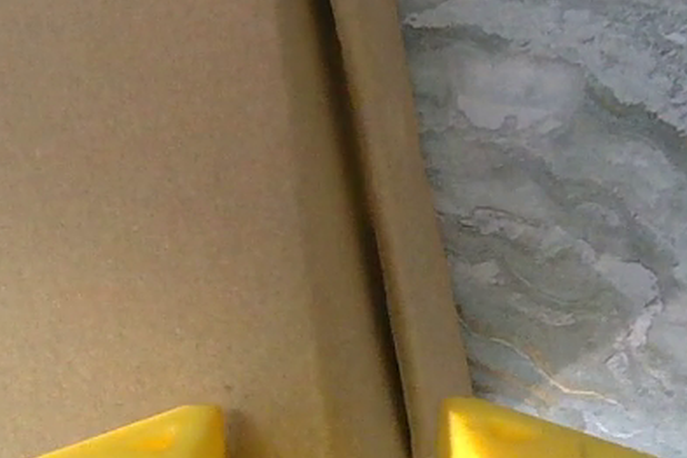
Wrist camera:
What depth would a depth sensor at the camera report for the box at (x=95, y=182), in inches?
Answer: roughly 4.2 inches
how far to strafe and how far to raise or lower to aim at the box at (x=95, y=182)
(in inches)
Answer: left by 1.5 inches, up by 1.0 inches
